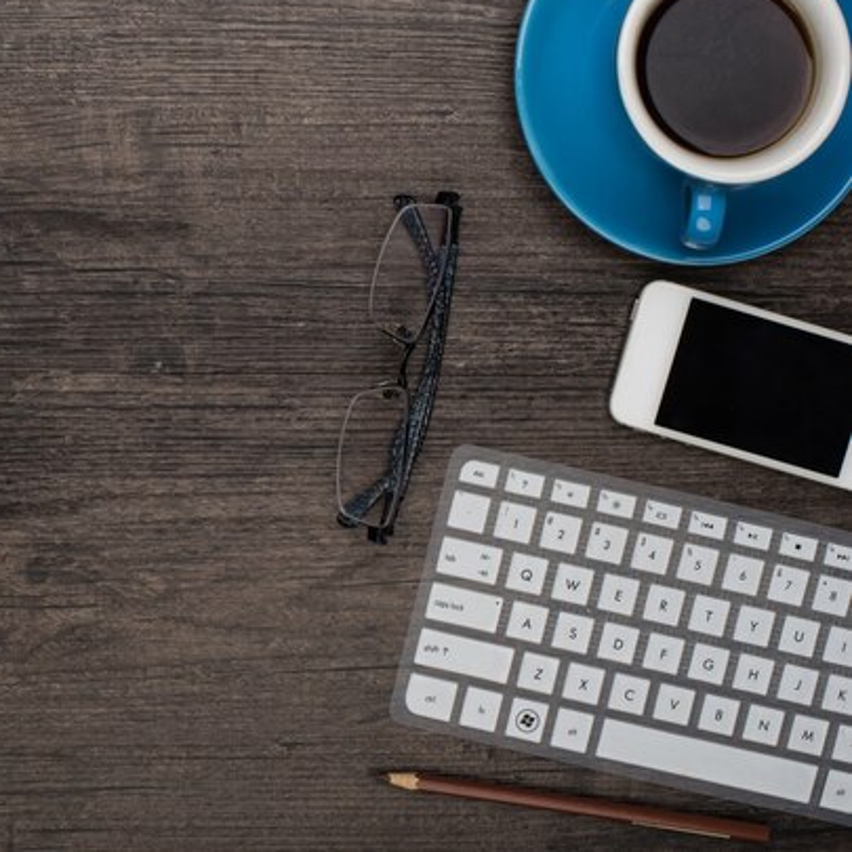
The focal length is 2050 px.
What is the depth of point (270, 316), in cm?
82.5
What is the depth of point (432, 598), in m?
0.83
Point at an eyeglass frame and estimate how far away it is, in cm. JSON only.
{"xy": [428, 375], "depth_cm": 81.8}
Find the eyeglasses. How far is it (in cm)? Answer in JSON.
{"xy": [415, 335], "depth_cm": 81.7}
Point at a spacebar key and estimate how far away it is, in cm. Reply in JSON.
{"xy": [707, 762], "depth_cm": 83.6}
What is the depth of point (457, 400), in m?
0.83
